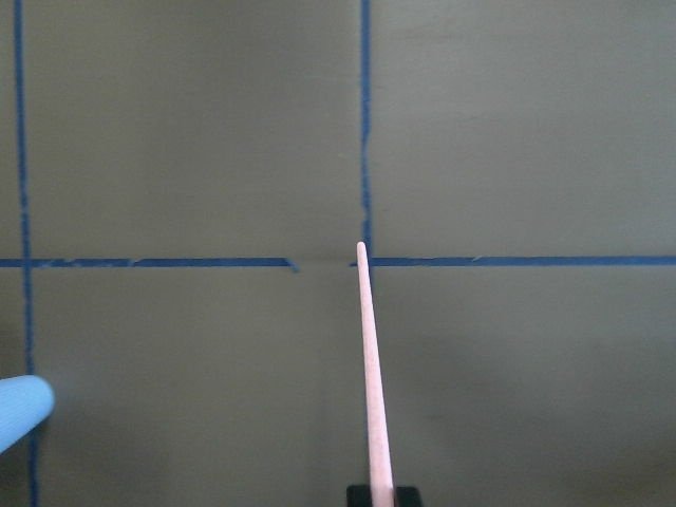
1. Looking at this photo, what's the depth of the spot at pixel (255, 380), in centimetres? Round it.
Approximately 55 cm.
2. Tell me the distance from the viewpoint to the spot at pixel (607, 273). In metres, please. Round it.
Approximately 0.52 m.
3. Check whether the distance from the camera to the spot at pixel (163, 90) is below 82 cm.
Yes.
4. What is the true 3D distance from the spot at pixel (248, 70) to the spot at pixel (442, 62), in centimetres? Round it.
Approximately 21 cm.
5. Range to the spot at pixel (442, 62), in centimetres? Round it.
Approximately 53 cm.
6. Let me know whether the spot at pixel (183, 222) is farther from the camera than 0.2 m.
Yes.
